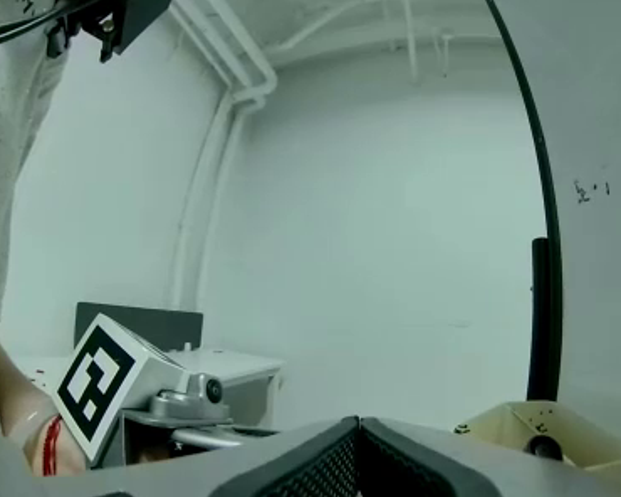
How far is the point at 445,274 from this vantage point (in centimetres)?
139.1

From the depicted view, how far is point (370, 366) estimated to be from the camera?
1.443m

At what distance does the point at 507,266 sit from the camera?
1.235 metres

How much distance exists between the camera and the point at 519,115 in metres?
1.429

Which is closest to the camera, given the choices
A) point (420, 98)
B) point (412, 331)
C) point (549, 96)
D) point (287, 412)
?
point (549, 96)

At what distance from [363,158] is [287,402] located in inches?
73.46

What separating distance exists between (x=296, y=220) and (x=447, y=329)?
1.303 metres

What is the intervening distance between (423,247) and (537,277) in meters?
1.379

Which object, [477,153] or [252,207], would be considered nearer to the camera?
[477,153]

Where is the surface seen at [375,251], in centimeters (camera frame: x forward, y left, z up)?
(162.2, -41.8, -1.2)

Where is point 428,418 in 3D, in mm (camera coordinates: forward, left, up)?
(1202, -688, -1020)

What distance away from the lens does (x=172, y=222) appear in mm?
1786

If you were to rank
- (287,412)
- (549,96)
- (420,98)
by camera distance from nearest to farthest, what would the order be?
(549,96), (287,412), (420,98)

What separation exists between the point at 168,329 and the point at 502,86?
10.031 feet

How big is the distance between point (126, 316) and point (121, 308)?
0.058 meters

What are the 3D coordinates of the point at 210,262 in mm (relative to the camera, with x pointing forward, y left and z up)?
(1993, 788, -100)

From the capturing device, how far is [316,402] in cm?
153.6

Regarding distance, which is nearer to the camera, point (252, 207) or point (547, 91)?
point (547, 91)

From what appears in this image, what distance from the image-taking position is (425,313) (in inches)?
54.45

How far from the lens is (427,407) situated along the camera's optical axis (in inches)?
48.30

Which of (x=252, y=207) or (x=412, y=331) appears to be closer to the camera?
(x=412, y=331)

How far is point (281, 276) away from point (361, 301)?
0.632m

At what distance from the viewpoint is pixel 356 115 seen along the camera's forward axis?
2012 mm
